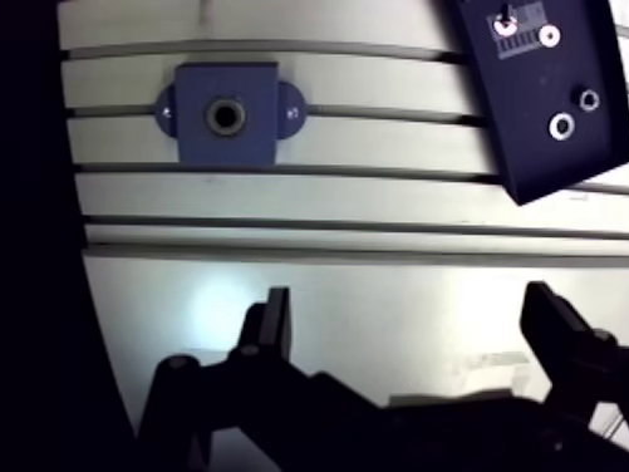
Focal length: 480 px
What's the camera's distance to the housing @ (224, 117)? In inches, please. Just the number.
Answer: 13.5
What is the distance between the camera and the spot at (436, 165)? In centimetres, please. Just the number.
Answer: 38.7
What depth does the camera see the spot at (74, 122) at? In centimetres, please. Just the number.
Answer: 36.3
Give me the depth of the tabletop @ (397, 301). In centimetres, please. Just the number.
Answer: 44.0
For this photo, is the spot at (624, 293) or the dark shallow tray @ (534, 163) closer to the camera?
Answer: dark shallow tray @ (534, 163)
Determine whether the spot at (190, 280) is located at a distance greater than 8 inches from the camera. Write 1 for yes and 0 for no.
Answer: 1
